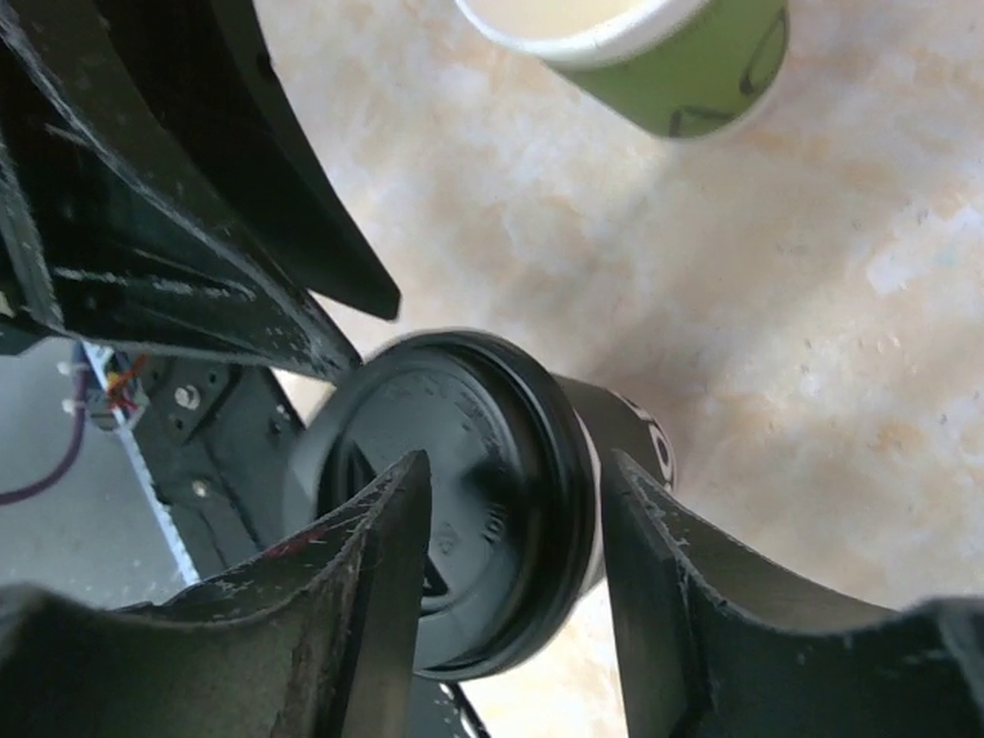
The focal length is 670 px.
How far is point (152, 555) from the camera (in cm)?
41.1
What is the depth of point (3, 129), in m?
0.141
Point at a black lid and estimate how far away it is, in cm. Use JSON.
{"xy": [454, 398], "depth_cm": 16.1}
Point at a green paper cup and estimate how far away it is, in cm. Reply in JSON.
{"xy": [675, 60], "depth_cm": 17.9}
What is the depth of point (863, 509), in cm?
22.2
